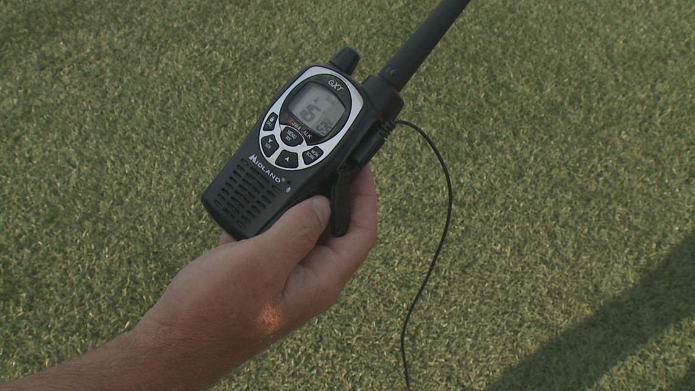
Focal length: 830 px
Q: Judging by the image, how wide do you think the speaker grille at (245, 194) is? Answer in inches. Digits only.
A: 1.2
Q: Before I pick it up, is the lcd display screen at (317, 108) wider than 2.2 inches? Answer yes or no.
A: No.
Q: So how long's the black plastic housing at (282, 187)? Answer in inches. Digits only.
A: 4.7
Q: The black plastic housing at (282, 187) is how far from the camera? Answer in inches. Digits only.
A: 17.8
